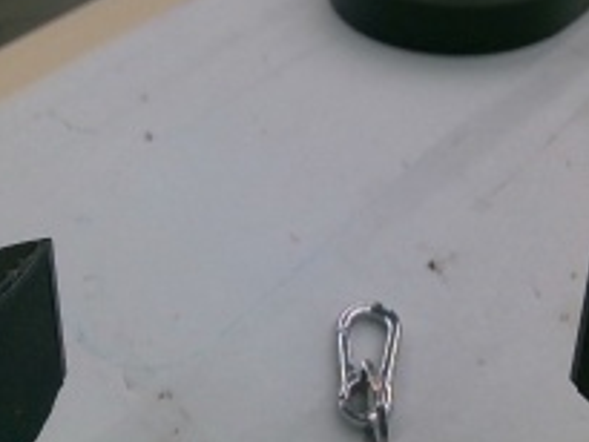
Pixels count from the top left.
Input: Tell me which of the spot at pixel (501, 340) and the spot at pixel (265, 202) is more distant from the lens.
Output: The spot at pixel (265, 202)
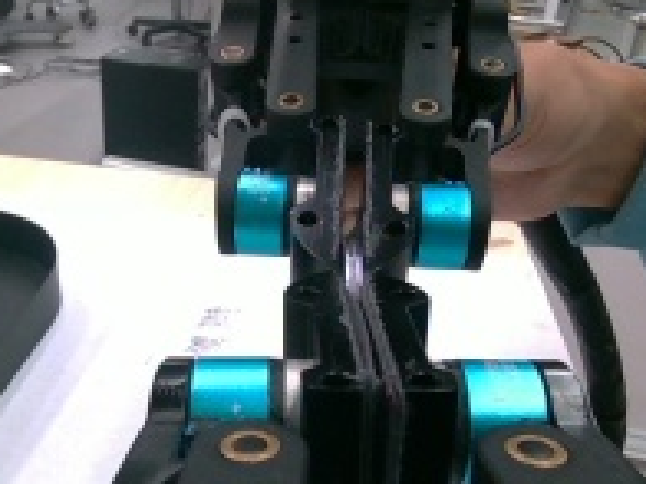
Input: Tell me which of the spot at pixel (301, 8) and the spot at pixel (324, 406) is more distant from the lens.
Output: The spot at pixel (301, 8)
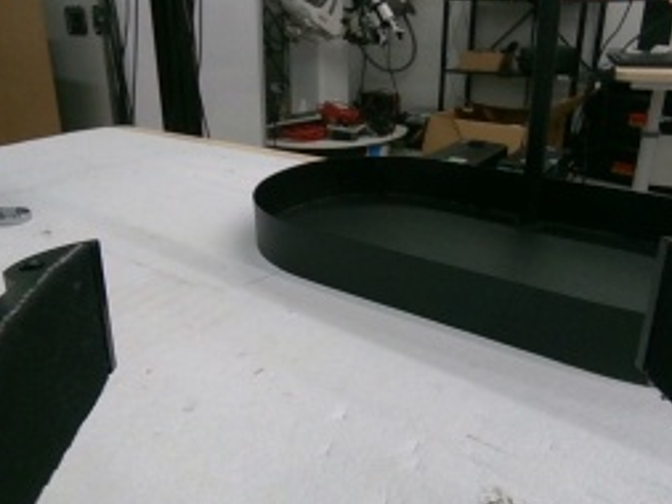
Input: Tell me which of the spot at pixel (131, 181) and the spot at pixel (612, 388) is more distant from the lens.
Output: The spot at pixel (131, 181)
